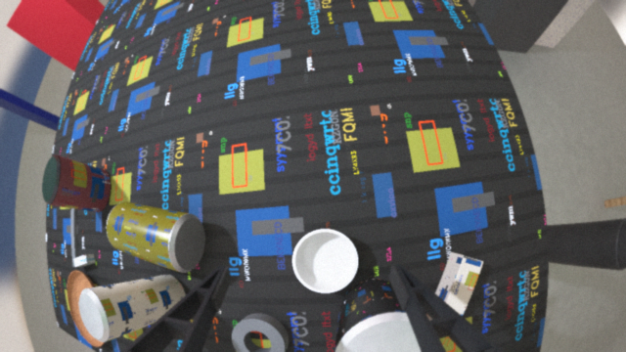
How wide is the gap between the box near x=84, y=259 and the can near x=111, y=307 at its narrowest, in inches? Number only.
6.6
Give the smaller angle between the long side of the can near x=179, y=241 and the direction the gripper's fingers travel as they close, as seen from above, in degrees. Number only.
5
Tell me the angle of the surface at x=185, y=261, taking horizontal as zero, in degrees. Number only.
90
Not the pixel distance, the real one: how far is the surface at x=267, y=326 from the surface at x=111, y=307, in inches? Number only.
6.2
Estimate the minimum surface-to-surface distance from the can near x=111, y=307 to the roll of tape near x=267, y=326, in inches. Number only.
3.0
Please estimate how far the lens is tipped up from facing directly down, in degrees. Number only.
14
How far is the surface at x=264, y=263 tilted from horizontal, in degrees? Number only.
0
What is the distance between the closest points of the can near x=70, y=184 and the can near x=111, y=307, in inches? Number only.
6.4
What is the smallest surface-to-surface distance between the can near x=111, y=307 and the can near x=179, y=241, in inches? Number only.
0.8
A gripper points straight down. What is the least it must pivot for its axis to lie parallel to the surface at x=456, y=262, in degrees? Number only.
1
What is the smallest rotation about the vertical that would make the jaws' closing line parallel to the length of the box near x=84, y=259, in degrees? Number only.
18
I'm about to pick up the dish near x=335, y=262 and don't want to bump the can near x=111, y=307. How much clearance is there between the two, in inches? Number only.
6.1
